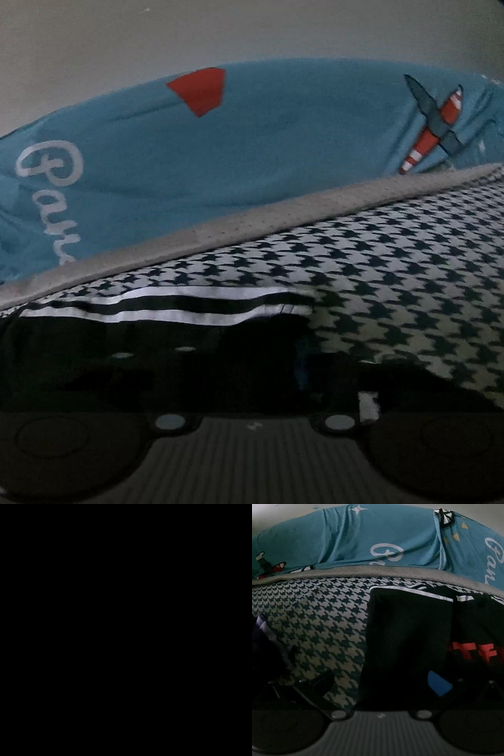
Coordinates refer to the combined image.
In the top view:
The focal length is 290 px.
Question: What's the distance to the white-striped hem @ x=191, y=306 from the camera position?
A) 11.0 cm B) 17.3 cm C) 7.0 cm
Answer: B)

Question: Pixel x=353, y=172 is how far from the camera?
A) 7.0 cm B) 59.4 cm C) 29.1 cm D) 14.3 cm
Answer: C)

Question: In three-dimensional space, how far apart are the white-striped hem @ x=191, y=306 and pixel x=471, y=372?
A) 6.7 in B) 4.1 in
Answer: A)

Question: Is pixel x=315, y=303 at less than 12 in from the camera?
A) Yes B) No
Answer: A)

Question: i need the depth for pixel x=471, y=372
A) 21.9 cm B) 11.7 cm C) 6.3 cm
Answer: B)

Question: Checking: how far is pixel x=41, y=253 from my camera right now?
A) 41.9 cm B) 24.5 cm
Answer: B)

